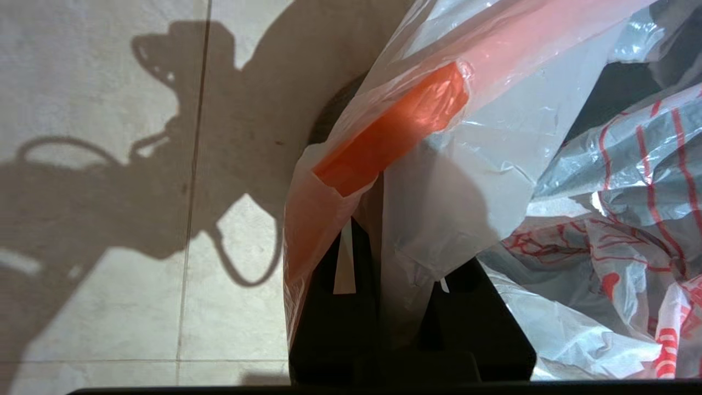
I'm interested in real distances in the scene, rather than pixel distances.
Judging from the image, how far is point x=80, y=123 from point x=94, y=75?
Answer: Roughly 4.3 cm.
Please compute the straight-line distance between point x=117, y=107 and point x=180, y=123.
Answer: Roughly 5.2 cm.
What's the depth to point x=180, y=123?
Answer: Roughly 33.3 cm.
